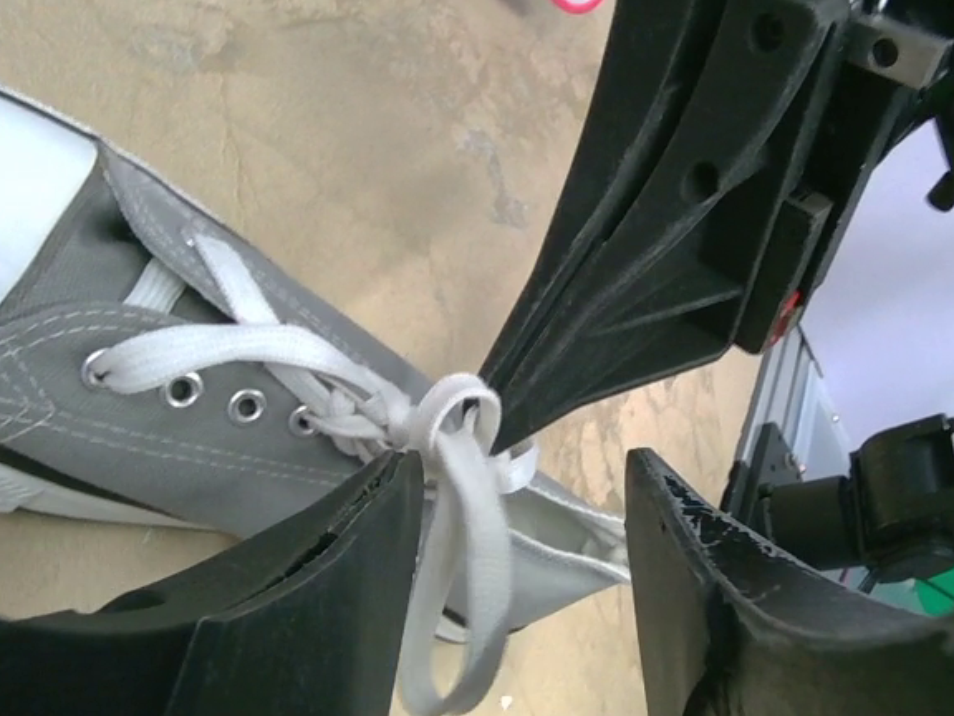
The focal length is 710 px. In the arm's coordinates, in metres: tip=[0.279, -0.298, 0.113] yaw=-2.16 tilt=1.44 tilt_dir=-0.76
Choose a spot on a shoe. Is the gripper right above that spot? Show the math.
Shoe: at (106, 375)
Where the gripper would land: (242, 546)
Offset right in the picture: about -0.062 m
Offset up in the picture: about 0.014 m
Picture right, in the arm's axes = (cos(yaw), sin(yaw)) = (cos(-2.16), sin(-2.16)) = (-0.556, -0.831)
Picture up, in the arm's axes = (-sin(yaw), cos(yaw)) = (0.831, -0.556)
Move = offset right * picture right + offset up * picture up = -0.062 * (-0.556, -0.831) + 0.014 * (0.831, -0.556) = (0.046, 0.044) m
New position = tip + move = (0.279, -0.298) + (0.046, 0.044) = (0.325, -0.254) m
Length of the move = sqrt(0.046^2 + 0.044^2) = 0.064 m
Lined up (within 0.02 m)? 0.064 >= 0.02, so no
